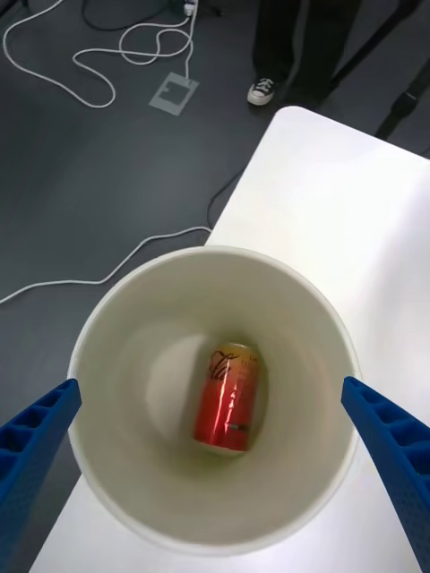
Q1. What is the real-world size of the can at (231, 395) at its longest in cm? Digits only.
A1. 11.2

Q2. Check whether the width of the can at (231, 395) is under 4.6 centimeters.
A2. No.

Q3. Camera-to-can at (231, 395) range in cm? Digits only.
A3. 37.7

